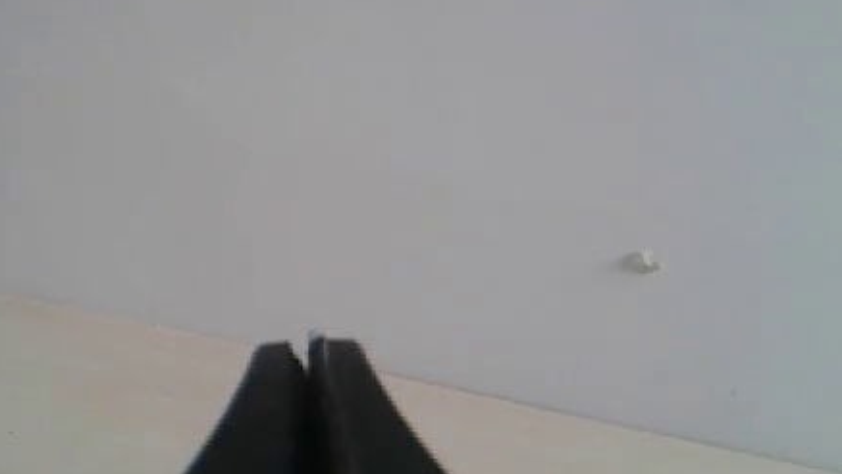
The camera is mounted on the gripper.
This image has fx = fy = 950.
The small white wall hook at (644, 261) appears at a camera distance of 667 mm.
